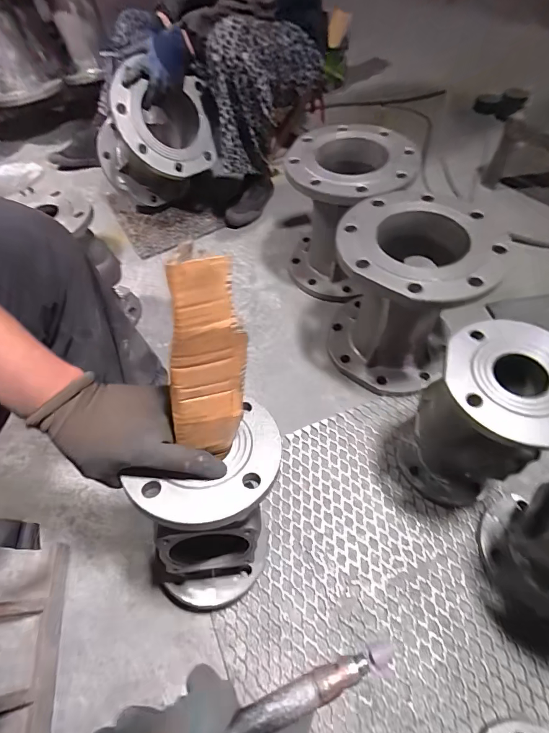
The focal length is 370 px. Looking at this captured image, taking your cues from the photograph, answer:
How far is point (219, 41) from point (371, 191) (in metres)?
0.517

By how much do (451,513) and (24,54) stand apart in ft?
6.625

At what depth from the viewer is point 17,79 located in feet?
4.401

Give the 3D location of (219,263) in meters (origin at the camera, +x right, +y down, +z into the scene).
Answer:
(-0.048, -0.090, 0.319)

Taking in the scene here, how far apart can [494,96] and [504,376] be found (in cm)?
117.5

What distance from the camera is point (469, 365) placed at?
18.37 inches

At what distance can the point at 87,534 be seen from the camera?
675mm

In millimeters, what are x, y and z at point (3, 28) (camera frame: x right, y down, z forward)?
(-935, -1166, 1262)

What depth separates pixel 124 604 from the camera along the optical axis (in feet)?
2.018

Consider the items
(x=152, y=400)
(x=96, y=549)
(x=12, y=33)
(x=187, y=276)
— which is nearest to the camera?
(x=187, y=276)

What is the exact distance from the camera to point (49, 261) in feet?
1.405

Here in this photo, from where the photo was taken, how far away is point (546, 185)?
1.014m

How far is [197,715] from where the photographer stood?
7.27 inches

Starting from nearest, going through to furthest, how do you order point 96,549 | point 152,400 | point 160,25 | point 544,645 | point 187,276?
point 187,276
point 152,400
point 544,645
point 96,549
point 160,25

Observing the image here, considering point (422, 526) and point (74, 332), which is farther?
point (422, 526)

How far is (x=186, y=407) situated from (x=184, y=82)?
98.7 cm

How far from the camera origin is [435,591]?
0.587 metres

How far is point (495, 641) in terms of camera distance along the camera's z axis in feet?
1.797

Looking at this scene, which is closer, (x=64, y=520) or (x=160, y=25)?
(x=64, y=520)

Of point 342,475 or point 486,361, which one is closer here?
point 486,361

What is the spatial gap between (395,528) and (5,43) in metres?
1.920

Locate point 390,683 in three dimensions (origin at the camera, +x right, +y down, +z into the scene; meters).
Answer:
(0.168, 0.459, 0.531)

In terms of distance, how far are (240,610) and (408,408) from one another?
0.485m
